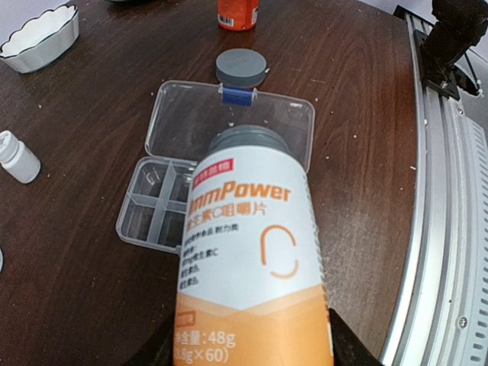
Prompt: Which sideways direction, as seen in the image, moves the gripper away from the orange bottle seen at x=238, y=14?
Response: right

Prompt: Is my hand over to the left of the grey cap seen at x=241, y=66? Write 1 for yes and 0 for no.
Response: 0

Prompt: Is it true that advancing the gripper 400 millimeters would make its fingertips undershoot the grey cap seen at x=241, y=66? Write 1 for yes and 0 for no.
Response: 0

